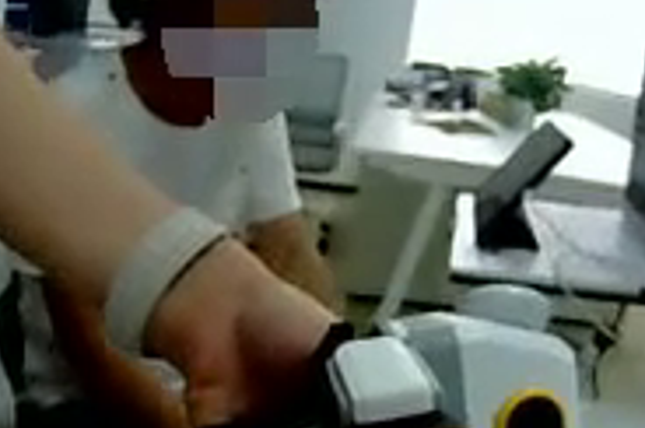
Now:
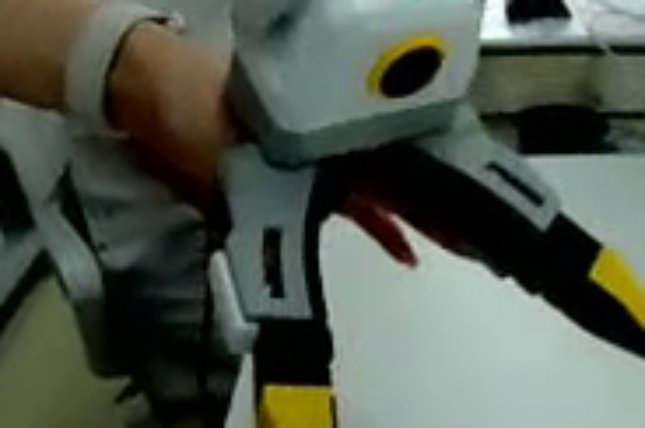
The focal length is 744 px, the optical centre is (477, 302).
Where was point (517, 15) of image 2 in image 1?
[486, 243]
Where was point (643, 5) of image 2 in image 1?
[607, 245]
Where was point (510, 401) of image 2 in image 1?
out of view
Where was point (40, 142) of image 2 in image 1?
out of view
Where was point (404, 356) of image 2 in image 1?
out of view
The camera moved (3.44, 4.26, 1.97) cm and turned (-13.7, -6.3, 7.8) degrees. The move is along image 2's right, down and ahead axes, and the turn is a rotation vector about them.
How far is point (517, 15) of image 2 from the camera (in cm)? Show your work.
Match in image 1: (486, 243)
Lens distortion: too large to triangulate
Depth by eye ≈ 76.3 cm
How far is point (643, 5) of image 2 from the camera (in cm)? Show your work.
Match in image 1: (607, 245)
Lens distortion: too large to triangulate
Depth by eye ≈ 79.2 cm
